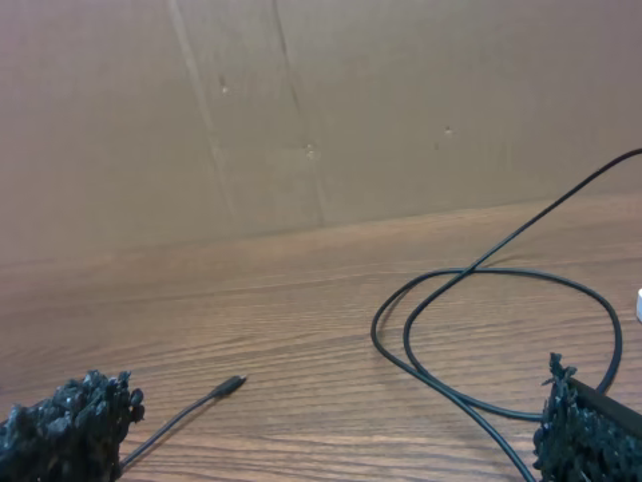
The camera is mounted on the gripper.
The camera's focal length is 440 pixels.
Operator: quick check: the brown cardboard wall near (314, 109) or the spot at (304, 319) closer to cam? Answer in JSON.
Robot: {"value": "spot at (304, 319)"}
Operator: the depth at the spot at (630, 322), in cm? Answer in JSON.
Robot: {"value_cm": 34.2}
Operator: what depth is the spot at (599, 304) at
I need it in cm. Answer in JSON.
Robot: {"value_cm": 36.7}
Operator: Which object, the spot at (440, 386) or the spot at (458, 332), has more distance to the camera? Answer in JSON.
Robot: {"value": "spot at (458, 332)"}
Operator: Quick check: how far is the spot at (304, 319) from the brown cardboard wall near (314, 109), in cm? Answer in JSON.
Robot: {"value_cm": 29.6}
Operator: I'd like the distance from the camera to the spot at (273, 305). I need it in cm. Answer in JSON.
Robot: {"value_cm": 49.3}
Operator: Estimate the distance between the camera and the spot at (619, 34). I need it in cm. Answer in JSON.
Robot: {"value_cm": 47.9}
